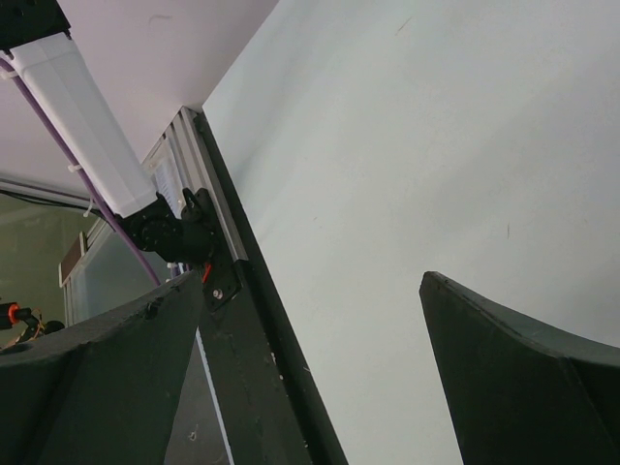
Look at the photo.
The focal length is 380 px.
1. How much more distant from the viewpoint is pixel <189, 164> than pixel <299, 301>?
21.7 cm
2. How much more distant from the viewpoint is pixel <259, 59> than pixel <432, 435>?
27.4 cm
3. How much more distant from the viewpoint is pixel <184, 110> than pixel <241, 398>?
24.4 cm
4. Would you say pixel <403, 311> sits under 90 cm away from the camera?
yes
